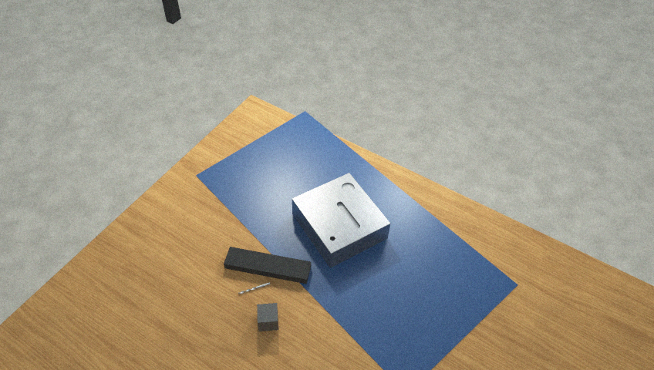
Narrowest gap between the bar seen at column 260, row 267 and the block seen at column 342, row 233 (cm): 2.5
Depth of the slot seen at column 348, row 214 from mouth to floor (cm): 0.5
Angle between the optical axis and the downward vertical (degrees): 39
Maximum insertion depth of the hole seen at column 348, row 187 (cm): 0.3
